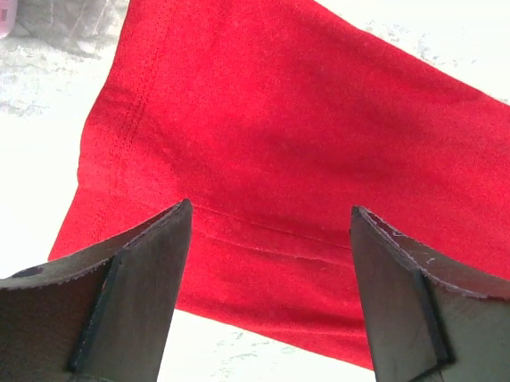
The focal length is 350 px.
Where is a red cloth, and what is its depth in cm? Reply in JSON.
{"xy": [246, 103], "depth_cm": 21.4}
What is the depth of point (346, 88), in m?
0.213
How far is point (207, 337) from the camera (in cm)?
27.5
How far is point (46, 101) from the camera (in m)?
0.209
